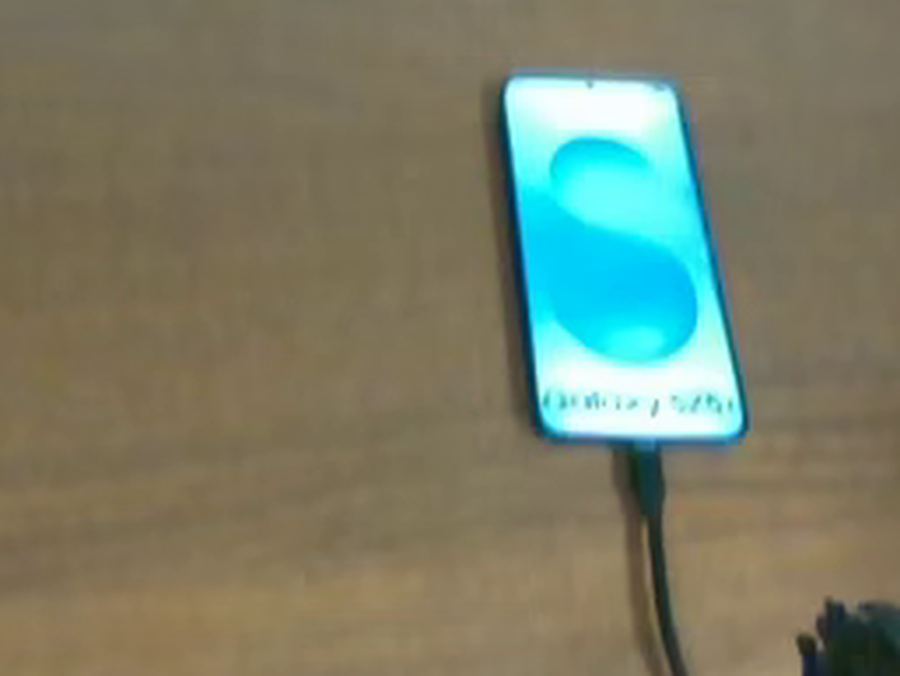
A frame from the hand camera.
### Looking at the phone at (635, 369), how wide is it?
From the image, the width of the phone at (635, 369) is estimated at 7.7 centimetres.

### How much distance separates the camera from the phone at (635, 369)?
The distance from the camera to the phone at (635, 369) is 40.3 centimetres.

